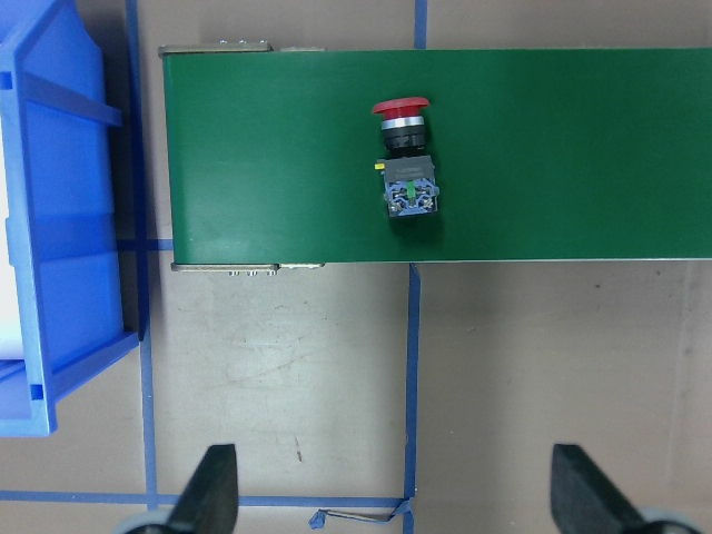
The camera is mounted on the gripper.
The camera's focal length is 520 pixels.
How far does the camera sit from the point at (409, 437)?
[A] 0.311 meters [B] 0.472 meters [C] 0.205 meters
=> B
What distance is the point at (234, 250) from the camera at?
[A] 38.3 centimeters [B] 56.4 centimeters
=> A
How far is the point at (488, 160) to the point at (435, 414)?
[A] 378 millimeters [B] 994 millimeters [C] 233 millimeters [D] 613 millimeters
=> C
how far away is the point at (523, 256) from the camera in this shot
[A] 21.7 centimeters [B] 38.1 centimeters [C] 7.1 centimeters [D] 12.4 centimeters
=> B
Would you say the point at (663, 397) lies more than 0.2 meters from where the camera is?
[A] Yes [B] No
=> A
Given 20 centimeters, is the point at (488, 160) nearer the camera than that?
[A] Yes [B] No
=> B
